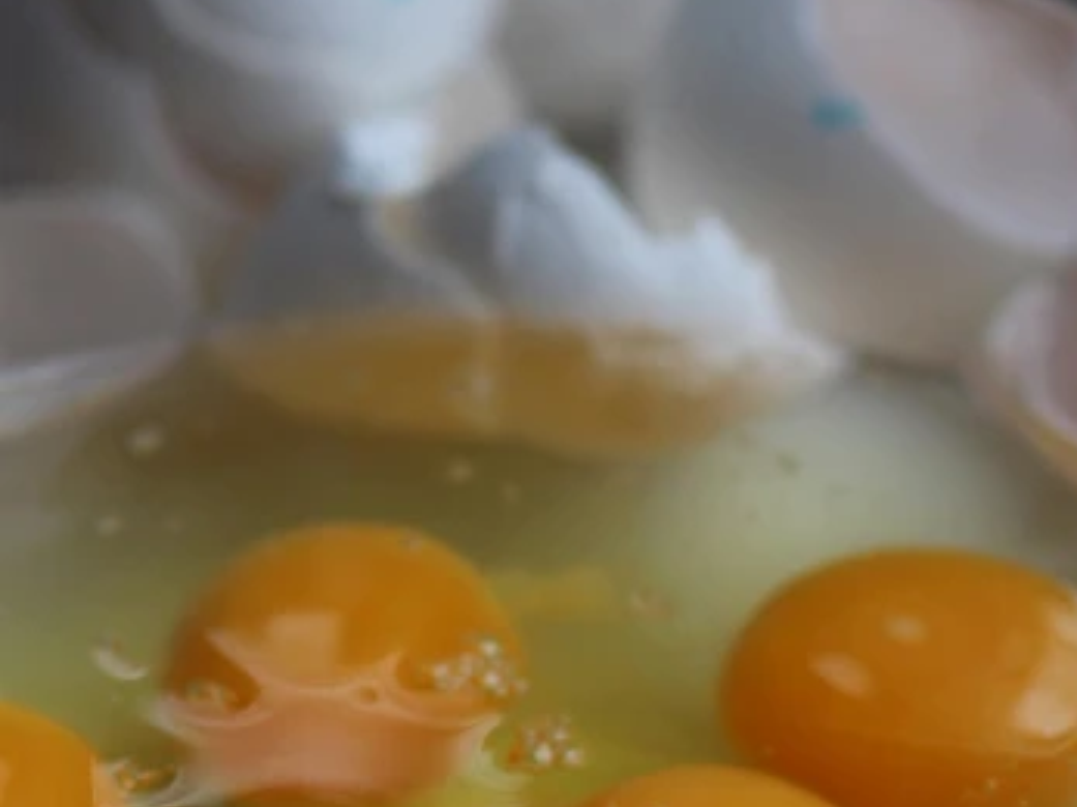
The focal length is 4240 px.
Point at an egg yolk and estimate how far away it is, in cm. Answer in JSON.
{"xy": [932, 696], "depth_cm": 35.5}
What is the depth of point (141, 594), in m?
0.37
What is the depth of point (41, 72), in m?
0.38
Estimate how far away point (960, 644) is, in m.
0.36
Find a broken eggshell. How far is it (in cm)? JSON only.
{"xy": [510, 308], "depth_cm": 39.7}
